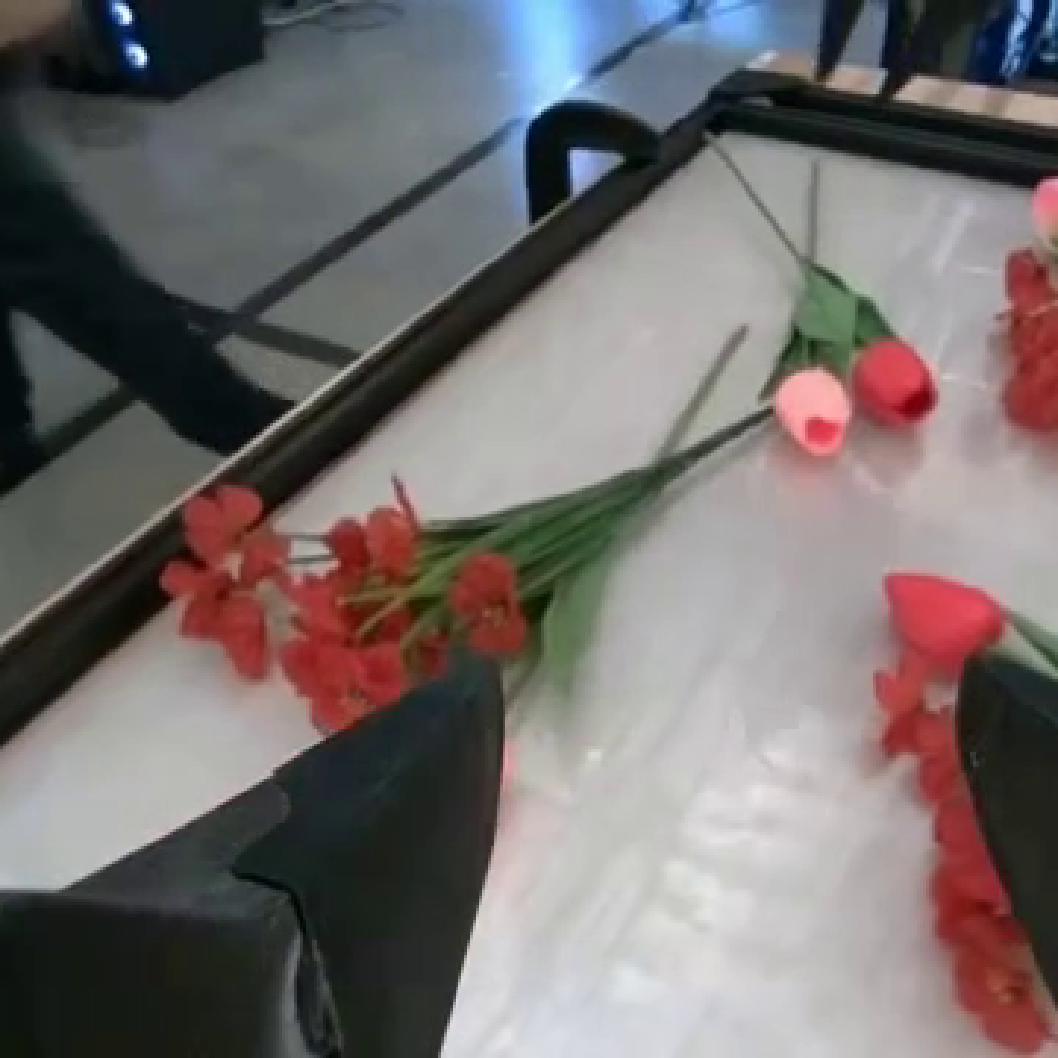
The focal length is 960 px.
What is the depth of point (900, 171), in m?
0.66
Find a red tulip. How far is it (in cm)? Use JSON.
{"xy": [891, 380], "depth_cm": 43.8}
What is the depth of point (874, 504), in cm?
41.5
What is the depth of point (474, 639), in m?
0.33
